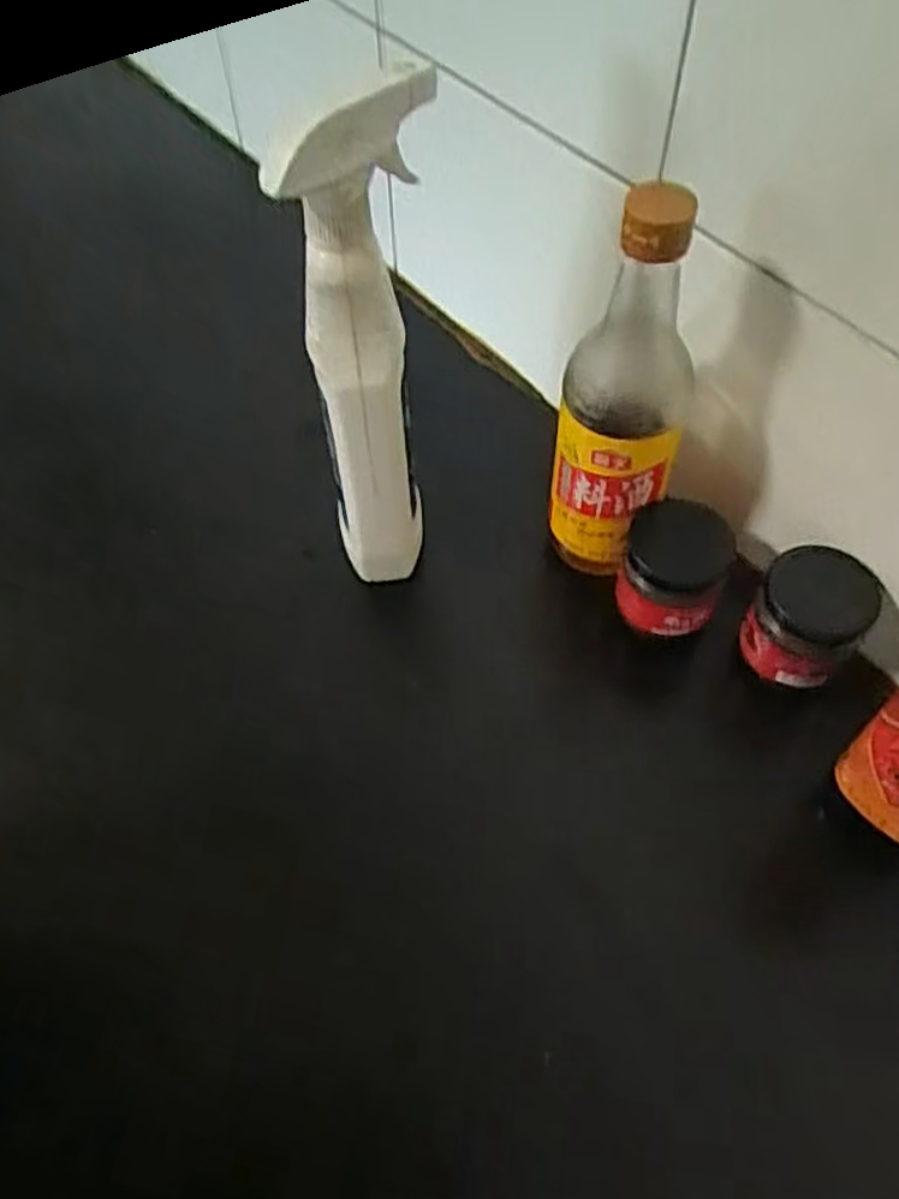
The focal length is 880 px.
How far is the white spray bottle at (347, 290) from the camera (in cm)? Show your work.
Opposite edges: (383, 72), (367, 583)
Real span ≈ 27.1 cm
Span in pixels = √((383 − 367)² + (583 − 72)²) = 511 px
Depth = focal length × real span ÷ span in pixels = 880 × 27.1 ÷ 511 = 46.7 cm
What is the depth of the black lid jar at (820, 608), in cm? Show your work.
Opposite edges: (841, 550), (774, 684)
Real span ≈ 8.4 cm
Span in pixels = √((841 − 774)² + (684 − 550)²) = 150 px
Depth = focal length × real span ÷ span in pixels = 880 × 8.4 ÷ 150 = 49.3 cm
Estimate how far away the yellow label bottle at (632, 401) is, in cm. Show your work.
Opposite edges: (679, 185), (577, 570)
Real span ≈ 21.4 cm
Span in pixels = √((679 − 577)² + (570 − 185)²) = 398 px
Depth = focal length × real span ÷ span in pixels = 880 × 21.4 ÷ 398 = 47.3 cm
